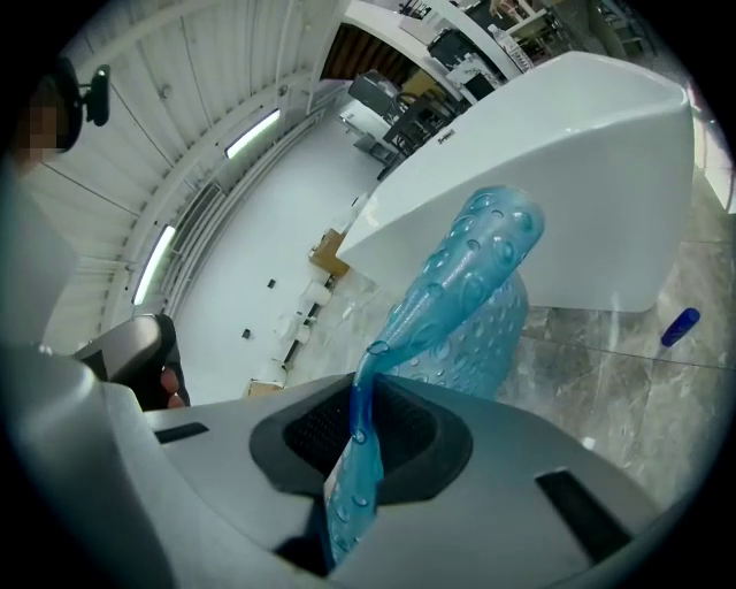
lens-to-pixel 309,319 distance	3.23 m.
lens-to-pixel 342,361 distance	1.55 m.
lens-to-pixel 386,249 distance	0.72 m.
lens-to-pixel 351,182 distance	3.84 m.
lens-to-pixel 299,191 distance	3.37 m.
lens-to-pixel 250,357 distance	3.08 m.
pixel 328,333 observed depth	2.28 m.
